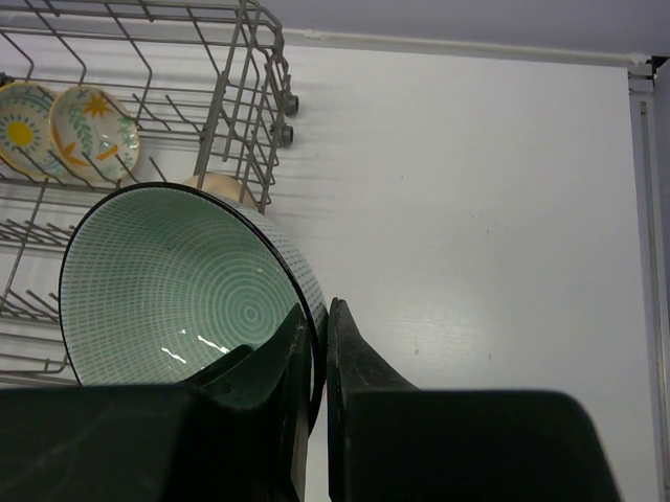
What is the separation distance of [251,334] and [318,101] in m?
0.519

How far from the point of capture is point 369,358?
0.296 feet

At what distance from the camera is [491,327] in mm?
527

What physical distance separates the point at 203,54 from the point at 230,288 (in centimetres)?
59.7

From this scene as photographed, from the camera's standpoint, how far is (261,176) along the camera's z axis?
0.533 m

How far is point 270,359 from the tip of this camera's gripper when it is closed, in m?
0.060

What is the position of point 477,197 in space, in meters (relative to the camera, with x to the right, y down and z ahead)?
(0.196, -0.079, 0.575)

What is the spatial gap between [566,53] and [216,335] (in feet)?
2.284

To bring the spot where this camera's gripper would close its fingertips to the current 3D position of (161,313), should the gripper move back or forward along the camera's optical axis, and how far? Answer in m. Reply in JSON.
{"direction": "forward", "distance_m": 0.033}

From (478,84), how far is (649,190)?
0.285 m

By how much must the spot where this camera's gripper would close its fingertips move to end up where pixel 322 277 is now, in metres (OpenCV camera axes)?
(-0.014, 0.012, 0.406)

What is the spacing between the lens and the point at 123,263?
0.169m

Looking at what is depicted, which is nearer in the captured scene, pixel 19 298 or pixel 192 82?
pixel 19 298

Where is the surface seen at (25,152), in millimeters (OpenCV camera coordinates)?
(-417, -137, 547)

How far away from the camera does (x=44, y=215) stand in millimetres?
586

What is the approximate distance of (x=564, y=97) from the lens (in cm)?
61.0

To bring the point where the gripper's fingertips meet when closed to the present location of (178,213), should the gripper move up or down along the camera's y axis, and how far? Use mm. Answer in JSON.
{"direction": "up", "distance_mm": 34}

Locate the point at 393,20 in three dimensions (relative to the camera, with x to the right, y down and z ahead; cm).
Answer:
(8.7, -36.2, 63.5)

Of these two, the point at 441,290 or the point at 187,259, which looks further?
the point at 441,290

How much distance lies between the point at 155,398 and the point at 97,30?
828 mm

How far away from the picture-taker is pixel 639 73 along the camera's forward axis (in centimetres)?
62.1

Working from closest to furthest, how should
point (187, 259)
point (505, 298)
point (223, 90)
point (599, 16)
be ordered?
point (187, 259) → point (223, 90) → point (505, 298) → point (599, 16)

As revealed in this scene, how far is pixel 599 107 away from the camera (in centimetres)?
60.4

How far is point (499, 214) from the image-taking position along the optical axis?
567 mm

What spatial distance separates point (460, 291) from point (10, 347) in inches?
23.60

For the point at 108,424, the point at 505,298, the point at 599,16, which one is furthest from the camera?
the point at 599,16

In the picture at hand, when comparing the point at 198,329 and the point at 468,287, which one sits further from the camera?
the point at 468,287
